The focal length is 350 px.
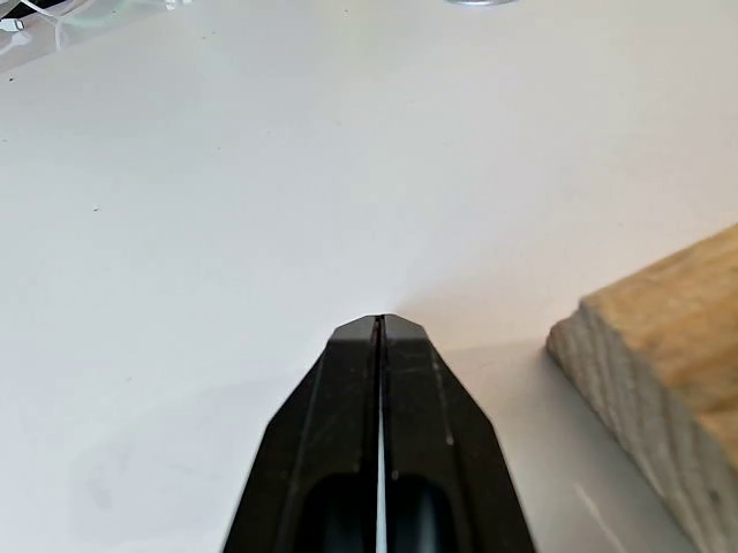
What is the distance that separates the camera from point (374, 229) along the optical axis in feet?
0.410

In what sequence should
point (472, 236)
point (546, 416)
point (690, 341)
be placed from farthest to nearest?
point (472, 236) > point (546, 416) > point (690, 341)

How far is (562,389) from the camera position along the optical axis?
3.57 inches

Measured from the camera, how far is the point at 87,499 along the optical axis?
0.298 ft

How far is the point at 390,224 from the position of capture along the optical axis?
12.6 cm

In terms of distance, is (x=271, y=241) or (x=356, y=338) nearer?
(x=356, y=338)

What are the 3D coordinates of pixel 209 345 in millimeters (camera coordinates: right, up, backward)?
(-52, -14, -110)

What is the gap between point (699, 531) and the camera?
69 millimetres

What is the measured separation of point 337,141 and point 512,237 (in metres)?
0.087

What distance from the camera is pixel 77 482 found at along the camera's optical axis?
0.306 ft

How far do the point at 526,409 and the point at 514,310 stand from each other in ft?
0.091

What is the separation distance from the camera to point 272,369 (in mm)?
103

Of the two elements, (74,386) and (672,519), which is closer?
(672,519)

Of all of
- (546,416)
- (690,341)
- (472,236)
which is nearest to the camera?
(690,341)

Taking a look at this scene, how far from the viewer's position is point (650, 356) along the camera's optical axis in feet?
0.225

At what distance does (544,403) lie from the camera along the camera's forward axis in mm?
90

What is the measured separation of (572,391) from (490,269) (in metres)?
0.042

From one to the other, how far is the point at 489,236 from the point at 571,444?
0.066 meters

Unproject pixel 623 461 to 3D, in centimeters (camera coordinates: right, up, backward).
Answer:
(5.7, -3.7, -8.0)

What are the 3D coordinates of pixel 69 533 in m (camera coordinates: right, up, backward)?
(-0.077, -0.059, -0.086)

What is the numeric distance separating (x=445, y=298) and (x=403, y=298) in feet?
0.043

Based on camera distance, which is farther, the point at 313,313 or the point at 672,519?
the point at 313,313

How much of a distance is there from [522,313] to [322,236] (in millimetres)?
72
